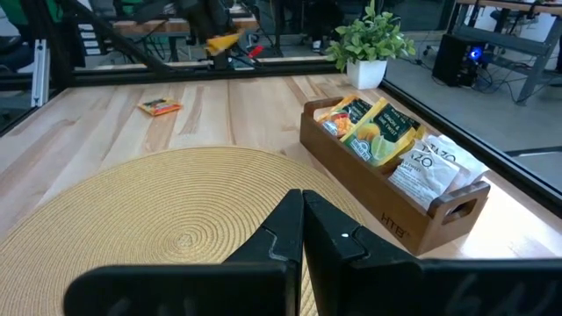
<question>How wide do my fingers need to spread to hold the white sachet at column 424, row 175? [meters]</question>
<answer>0.053</answer>
